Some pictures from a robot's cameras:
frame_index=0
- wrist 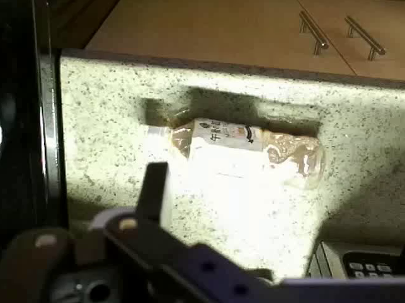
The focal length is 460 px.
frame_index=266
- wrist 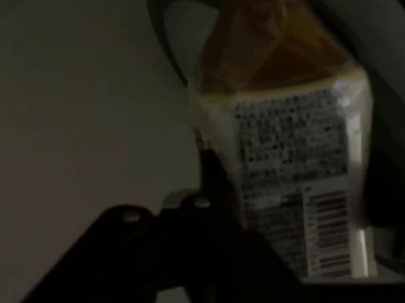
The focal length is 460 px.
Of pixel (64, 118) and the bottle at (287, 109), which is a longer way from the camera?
pixel (64, 118)

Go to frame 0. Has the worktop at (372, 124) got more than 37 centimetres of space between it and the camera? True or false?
true

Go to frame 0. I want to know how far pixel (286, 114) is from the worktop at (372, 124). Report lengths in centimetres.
11.2

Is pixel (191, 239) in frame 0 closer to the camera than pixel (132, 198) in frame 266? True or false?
false

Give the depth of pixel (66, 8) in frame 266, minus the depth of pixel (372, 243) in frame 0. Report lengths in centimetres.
-30.3

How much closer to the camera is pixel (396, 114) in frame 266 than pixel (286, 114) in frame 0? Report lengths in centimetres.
39.9

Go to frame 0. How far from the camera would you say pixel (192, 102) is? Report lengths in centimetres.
57.4

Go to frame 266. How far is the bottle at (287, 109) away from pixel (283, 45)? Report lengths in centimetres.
2.1

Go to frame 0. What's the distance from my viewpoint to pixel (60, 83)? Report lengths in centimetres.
56.0

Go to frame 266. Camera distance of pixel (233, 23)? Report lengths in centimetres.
14.9

